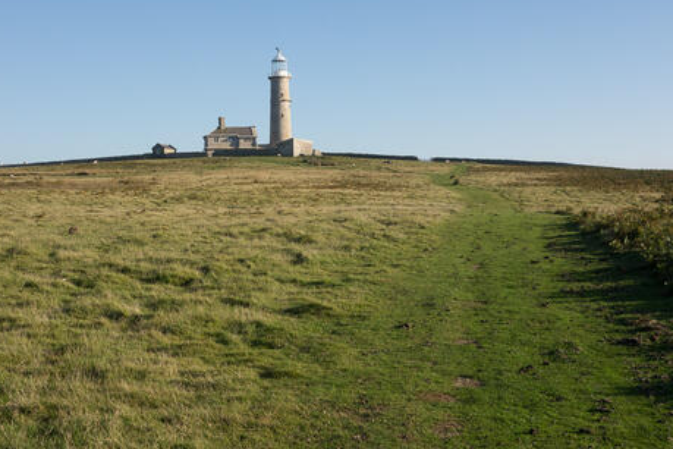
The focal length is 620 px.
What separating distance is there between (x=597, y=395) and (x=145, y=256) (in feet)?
51.4

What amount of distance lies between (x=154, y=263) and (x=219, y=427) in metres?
12.6

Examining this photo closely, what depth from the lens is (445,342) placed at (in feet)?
43.3

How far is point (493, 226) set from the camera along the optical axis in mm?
33741

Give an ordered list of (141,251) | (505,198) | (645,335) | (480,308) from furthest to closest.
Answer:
1. (505,198)
2. (141,251)
3. (480,308)
4. (645,335)

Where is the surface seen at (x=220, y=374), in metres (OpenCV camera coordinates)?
(-2.10, 2.70, 11.03)

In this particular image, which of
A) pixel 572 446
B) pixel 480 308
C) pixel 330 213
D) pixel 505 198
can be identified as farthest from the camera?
pixel 505 198

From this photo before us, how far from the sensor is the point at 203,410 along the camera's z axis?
9.27 m

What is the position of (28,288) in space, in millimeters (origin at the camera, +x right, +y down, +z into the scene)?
(-8740, 1815, 16895)

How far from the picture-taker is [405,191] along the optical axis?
5943 cm

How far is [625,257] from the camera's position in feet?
74.1

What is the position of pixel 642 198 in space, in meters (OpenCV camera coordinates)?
(24.40, -2.06, 52.39)

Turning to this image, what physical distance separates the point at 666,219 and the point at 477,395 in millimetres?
23978

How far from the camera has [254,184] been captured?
63.7 meters

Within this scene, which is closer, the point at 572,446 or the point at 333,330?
the point at 572,446

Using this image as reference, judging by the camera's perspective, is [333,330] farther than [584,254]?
No

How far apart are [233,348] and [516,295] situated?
8585 mm

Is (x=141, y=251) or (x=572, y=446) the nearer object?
(x=572, y=446)

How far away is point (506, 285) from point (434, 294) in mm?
2500

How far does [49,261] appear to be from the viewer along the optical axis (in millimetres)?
20474

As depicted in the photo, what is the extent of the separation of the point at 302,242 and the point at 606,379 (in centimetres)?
1617

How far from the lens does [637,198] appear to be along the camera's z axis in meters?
52.6

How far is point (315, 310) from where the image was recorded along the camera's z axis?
1585 cm
